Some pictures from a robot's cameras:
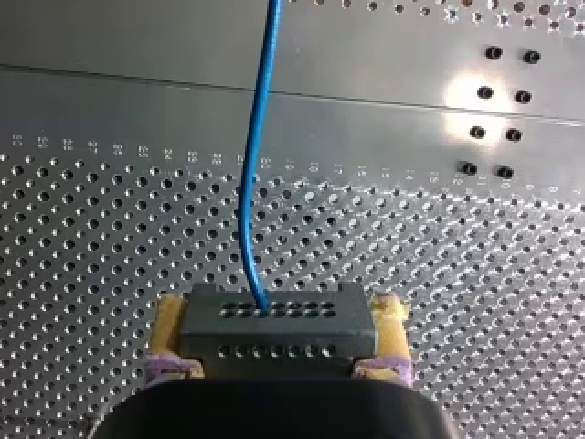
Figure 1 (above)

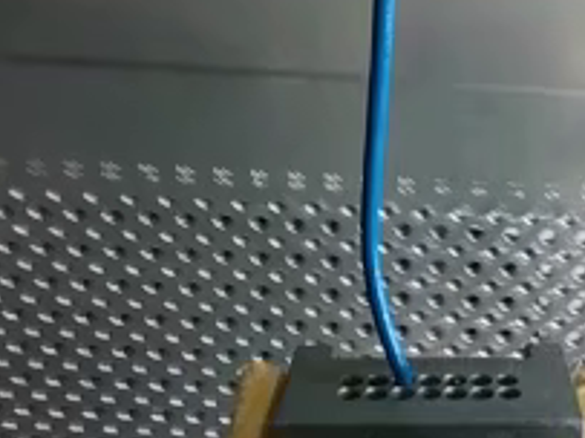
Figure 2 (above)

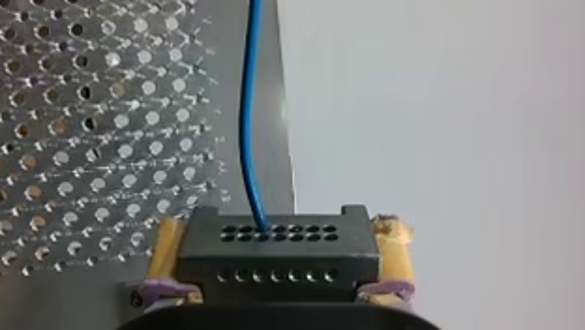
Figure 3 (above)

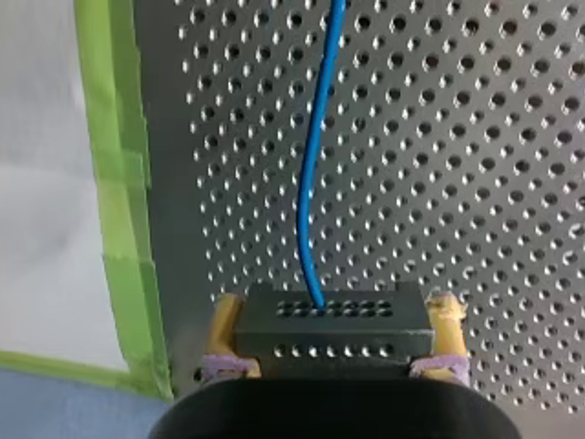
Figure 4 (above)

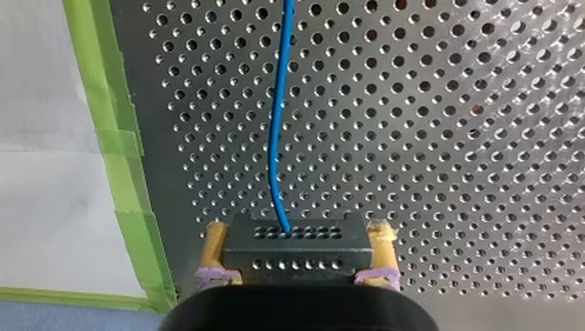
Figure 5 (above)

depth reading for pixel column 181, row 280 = 465 millimeters
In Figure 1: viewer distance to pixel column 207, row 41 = 426 millimeters
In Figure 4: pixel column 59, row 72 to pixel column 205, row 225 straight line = 136 millimeters
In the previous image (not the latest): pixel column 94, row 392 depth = 510 millimeters
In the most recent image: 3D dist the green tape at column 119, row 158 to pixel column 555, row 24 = 363 millimeters
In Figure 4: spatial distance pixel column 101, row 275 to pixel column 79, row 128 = 122 millimeters
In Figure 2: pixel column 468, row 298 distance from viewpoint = 485 millimeters
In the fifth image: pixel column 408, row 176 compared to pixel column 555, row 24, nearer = Pixel column 555, row 24
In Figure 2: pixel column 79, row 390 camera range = 531 millimeters
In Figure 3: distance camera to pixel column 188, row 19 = 373 millimeters
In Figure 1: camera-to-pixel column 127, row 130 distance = 441 millimeters
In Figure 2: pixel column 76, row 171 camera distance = 500 millimeters
